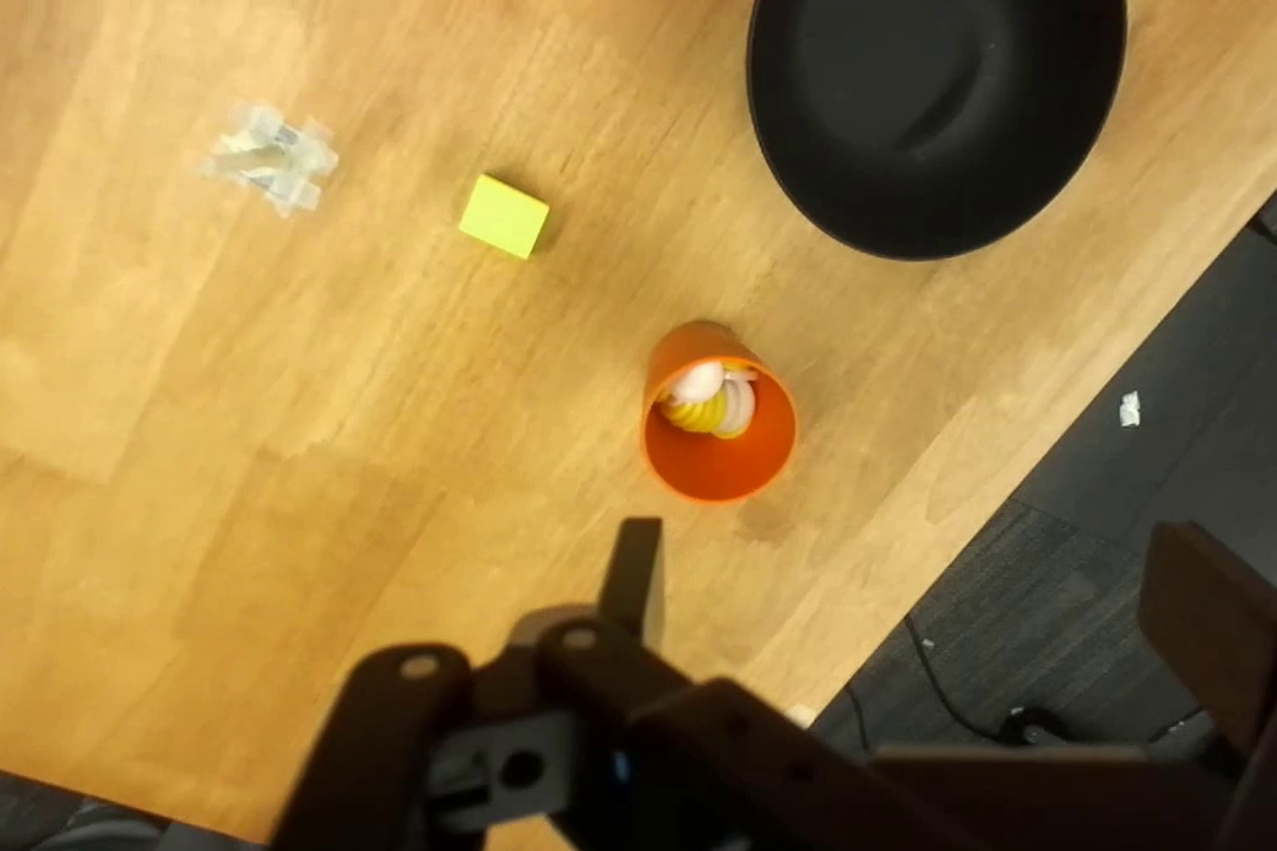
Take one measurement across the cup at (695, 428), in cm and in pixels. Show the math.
True size ≈ 8.2 cm
Endpoints: (652, 469), (764, 365)
Apparent size = √((764 − 652)² + (469 − 365)²) = 153 px
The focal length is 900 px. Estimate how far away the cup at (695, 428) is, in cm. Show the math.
Depth = focal length × true size / apparent size = 900 × 8.2 / 153 = 48.2 cm
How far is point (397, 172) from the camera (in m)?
0.432
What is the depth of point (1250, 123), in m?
0.491
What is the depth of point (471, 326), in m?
0.472
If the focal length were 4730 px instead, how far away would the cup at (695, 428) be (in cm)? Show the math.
Depth = focal length × true size / apparent size = 4730 × 8.2 / 153 = 253.5 cm
